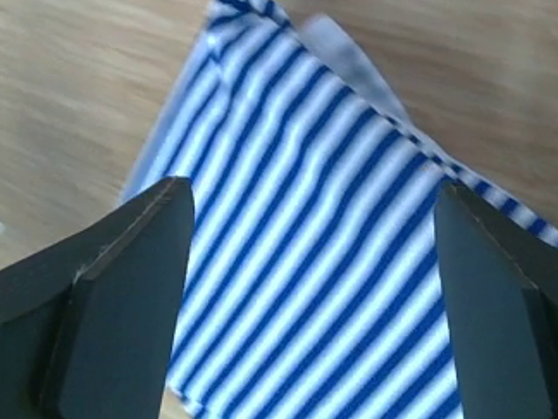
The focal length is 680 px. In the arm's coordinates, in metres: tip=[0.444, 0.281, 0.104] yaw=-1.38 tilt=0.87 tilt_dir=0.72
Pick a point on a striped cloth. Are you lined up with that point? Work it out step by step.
Striped cloth: pixel (312, 373)
Going straight down, the gripper lands at: (402, 155)
Error right in the image ≈ -0.029 m
Error up in the image ≈ -0.075 m
Image right, in the arm's axes = (cos(yaw), sin(yaw)) = (cos(-1.38), sin(-1.38)) = (0.190, -0.982)
Image up, in the arm's axes = (-sin(yaw), cos(yaw)) = (0.982, 0.190)
Move = error right × image right + error up × image up = -0.029 × (0.190, -0.982) + (-0.075) × (0.982, 0.190) = (-0.079, 0.014) m
Goal = tip + move = (0.444, 0.281) + (-0.079, 0.014) = (0.365, 0.295) m
Distance to move = √((-0.079)² + 0.014²) = 0.080 m
Lined up (within 0.02 m)? 0.080 ≥ 0.02, so no
